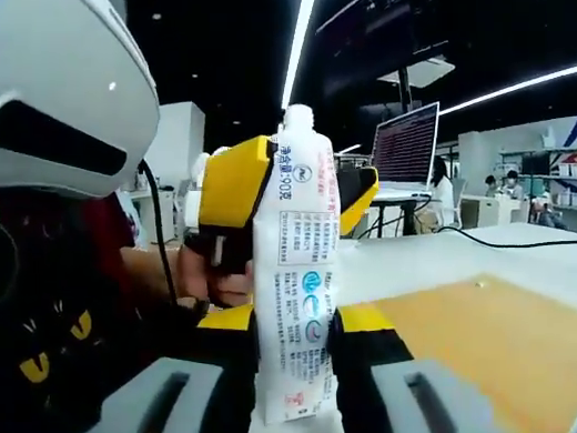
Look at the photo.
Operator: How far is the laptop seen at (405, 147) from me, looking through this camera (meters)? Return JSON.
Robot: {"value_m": 0.62}
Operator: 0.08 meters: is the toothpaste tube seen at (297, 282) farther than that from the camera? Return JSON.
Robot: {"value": true}
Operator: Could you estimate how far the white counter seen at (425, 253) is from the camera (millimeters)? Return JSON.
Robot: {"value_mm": 425}
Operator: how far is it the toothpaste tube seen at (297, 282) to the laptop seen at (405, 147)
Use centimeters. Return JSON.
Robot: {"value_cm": 67}
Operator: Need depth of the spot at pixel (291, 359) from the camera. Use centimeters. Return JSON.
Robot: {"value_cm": 9}
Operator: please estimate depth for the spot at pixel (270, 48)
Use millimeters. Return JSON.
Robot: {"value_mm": 2694}
